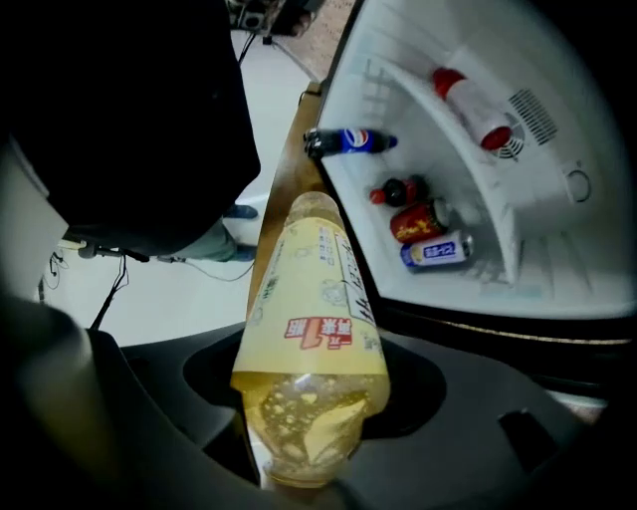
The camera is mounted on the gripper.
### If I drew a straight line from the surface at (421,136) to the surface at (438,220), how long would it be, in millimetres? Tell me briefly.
Somewhere around 234 millimeters.

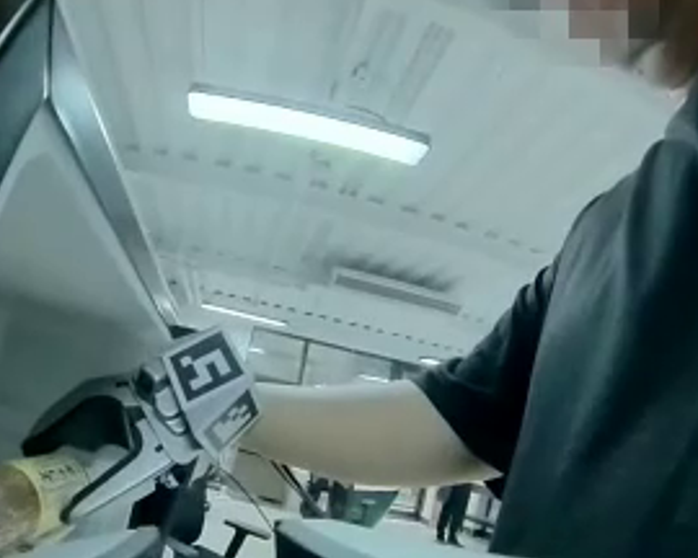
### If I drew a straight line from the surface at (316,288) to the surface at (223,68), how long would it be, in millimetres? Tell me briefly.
Somewhere around 2783 millimeters.

